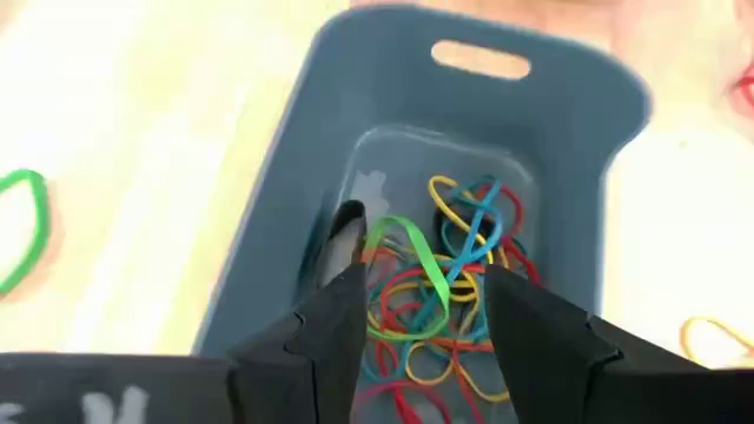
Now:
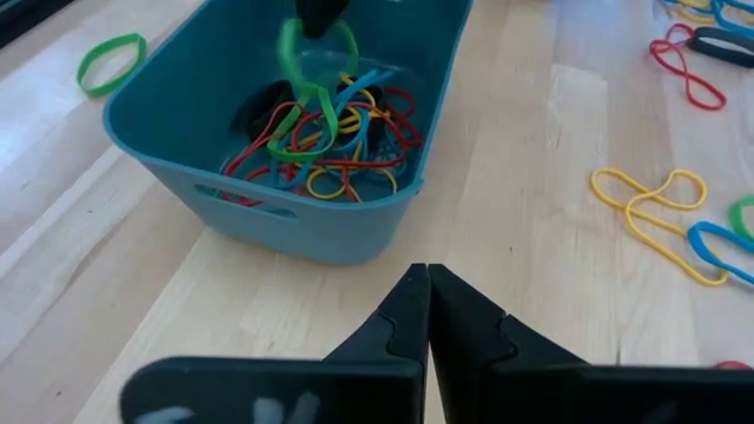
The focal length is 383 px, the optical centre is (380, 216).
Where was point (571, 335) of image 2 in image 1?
out of view
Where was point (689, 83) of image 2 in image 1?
out of view
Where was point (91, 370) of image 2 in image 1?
out of view
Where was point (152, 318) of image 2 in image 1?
out of view
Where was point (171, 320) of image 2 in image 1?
out of view
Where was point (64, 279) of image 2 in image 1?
out of view
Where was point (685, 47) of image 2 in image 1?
out of view
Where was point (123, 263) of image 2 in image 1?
out of view
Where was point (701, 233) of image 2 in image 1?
out of view
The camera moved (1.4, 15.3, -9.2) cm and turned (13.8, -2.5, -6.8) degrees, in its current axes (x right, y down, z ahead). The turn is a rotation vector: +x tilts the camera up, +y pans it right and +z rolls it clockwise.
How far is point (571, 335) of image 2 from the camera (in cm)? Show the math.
Same point in image 1: out of view, so can't triangulate
Estimated depth: about 20.4 cm
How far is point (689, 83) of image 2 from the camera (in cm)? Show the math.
Same point in image 1: out of view, so can't triangulate
Estimated depth: about 33.0 cm
